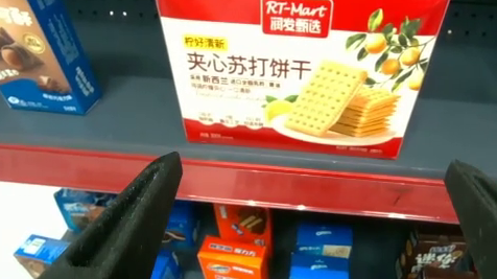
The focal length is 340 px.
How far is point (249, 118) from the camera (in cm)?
29.7
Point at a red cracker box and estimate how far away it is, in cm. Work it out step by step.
Pixel: (301, 67)
Endpoints: (173, 76), (423, 76)
Apparent size = 423 - 173 = 250 px
Real size: about 19.6 cm
Depth = focal length * real size / apparent size = 340 * 19.6 / 250 = 26.7 cm
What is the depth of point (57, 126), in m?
0.335
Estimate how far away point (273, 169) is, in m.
0.308
